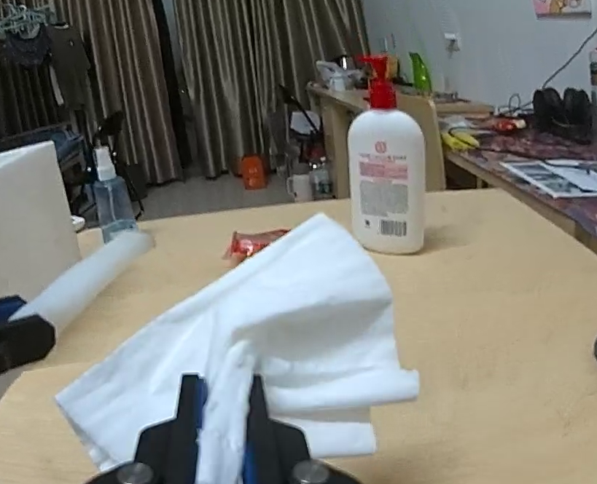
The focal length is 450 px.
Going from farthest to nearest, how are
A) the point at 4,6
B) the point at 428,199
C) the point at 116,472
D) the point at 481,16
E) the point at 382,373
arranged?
1. the point at 4,6
2. the point at 481,16
3. the point at 428,199
4. the point at 382,373
5. the point at 116,472

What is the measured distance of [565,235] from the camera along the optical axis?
0.474 m

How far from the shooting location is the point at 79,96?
124.44 inches

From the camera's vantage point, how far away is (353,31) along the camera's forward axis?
10.962ft

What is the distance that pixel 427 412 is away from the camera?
250 mm

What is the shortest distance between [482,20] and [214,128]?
2462 mm

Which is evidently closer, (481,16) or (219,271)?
(219,271)

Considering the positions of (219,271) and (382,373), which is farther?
(219,271)

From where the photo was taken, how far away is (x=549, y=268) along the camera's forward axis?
0.407m

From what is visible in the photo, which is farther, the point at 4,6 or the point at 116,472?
the point at 4,6

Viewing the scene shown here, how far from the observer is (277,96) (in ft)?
11.417

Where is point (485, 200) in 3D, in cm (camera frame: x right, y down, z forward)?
(26.7, -6.1, 59.6)

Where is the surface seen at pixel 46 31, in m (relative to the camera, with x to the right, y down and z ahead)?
(-1.591, -1.446, 2.383)

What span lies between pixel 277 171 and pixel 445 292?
3.267 meters

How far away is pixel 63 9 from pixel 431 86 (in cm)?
296.4

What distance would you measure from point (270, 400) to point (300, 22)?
12.094ft

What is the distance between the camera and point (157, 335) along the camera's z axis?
0.128 metres

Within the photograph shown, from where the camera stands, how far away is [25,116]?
10.923 feet

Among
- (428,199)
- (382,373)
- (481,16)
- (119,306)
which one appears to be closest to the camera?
(382,373)

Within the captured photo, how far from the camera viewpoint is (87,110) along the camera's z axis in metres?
3.324

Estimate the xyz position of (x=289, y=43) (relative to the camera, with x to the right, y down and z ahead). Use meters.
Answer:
(-0.021, -1.608, 3.379)

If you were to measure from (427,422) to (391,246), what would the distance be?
0.755 ft

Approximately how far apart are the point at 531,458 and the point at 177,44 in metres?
3.842
